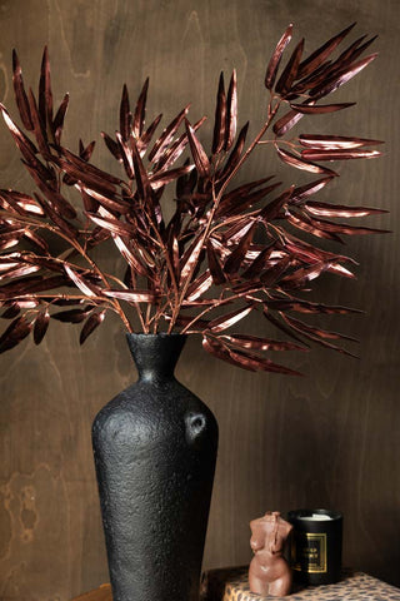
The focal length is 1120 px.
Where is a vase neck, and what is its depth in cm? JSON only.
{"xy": [155, 354], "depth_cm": 141.3}
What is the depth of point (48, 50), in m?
1.63
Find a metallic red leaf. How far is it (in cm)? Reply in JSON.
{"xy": [45, 92], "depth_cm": 142.4}
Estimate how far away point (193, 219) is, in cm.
148.1
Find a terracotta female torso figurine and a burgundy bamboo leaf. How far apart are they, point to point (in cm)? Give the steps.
Terracotta female torso figurine: at (269, 556), depth ≈ 141.3 cm
Burgundy bamboo leaf: at (308, 307), depth ≈ 140.9 cm
Difference in the image plane ≈ 31.6 cm
Depth difference = 141.3 − 140.9 = 0.4 cm
Straight-line distance = √(difference in the image plane² + depth difference²) = √(31.6² + 0.4²) = 31.6 cm
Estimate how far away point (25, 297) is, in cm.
144.7
